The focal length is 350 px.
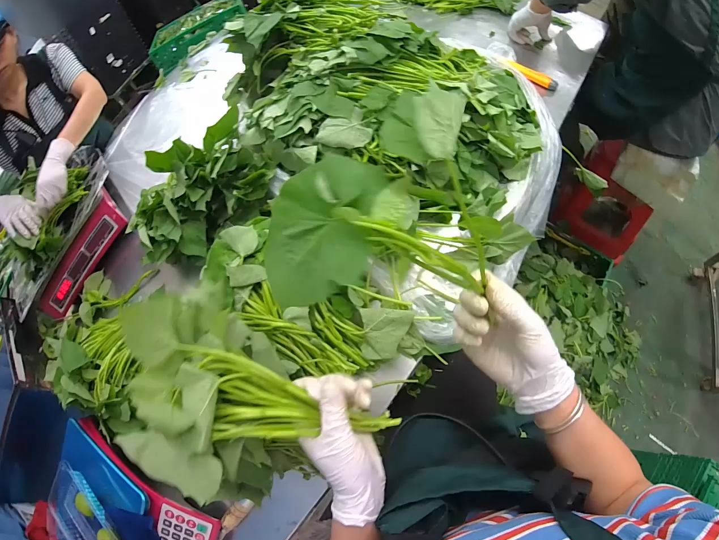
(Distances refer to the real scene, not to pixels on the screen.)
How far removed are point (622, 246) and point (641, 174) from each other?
47.3cm

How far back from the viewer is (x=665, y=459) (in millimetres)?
653

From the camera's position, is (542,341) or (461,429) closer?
(542,341)

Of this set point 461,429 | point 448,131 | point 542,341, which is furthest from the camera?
point 461,429

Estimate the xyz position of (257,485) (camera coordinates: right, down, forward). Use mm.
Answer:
(-115, 225, 308)

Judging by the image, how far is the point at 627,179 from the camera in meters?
0.770

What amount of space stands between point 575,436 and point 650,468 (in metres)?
1.001

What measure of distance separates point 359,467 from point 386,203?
0.210m

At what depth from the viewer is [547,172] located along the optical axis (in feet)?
1.660

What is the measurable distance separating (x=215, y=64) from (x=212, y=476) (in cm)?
106.1

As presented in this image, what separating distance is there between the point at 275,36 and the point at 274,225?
0.575m

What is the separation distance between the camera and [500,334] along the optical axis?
286 millimetres

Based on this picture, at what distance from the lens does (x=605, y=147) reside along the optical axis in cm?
85.3

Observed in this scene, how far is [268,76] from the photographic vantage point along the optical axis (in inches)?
23.60

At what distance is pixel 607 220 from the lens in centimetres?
125.9

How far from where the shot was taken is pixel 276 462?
335 millimetres

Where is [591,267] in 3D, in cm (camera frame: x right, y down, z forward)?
(84.2, -1.5, 106.5)

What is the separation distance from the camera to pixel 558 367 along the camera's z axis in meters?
0.264

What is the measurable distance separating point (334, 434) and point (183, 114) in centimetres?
87.0

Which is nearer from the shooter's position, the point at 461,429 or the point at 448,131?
the point at 448,131

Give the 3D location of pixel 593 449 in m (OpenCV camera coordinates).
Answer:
(0.232, 0.182, 0.257)

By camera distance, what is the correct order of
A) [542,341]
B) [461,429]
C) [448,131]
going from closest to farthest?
[448,131] < [542,341] < [461,429]
